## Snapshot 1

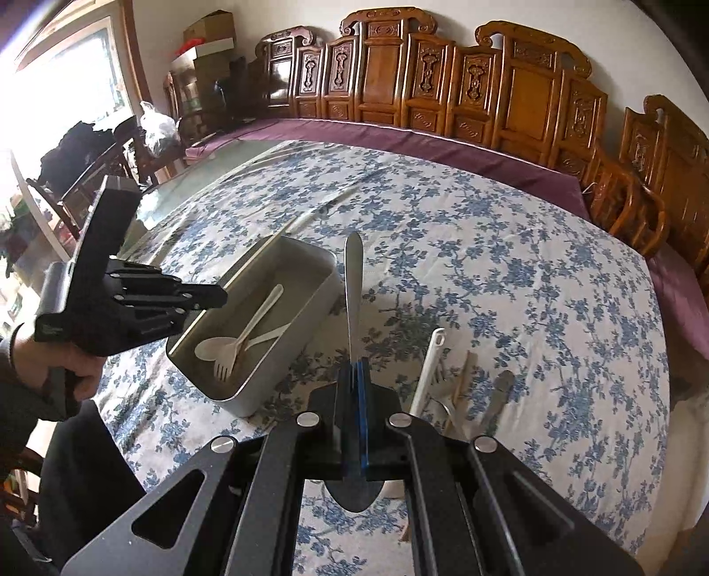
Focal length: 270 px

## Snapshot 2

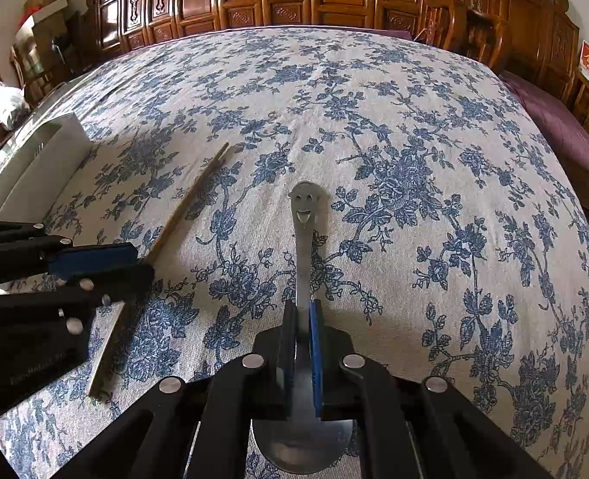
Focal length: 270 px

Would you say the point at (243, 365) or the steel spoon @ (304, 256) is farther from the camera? The steel spoon @ (304, 256)
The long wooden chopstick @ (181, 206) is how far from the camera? 171 mm
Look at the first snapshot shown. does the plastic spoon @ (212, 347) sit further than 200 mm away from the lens Yes
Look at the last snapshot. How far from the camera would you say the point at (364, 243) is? 148 mm
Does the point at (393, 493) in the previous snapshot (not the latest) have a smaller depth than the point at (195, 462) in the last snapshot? No
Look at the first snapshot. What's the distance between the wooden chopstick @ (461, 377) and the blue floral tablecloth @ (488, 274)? 164 mm
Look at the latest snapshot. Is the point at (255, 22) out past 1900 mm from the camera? No
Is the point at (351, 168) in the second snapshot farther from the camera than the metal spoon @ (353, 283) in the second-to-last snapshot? Yes
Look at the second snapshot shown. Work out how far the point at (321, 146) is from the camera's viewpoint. 197 mm
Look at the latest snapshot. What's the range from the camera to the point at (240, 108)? 239 mm
